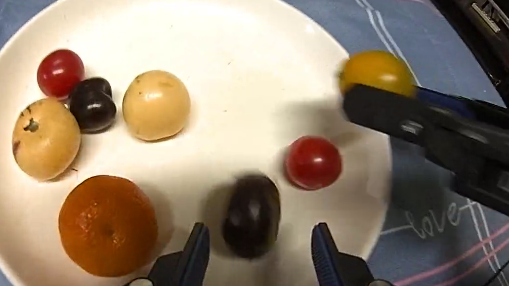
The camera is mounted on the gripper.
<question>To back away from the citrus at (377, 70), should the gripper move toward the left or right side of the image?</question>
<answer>left</answer>
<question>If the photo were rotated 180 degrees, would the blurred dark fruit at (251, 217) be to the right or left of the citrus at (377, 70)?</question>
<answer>right</answer>
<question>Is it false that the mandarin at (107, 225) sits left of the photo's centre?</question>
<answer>no</answer>
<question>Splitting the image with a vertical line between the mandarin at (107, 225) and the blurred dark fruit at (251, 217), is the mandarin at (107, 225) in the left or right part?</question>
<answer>left</answer>
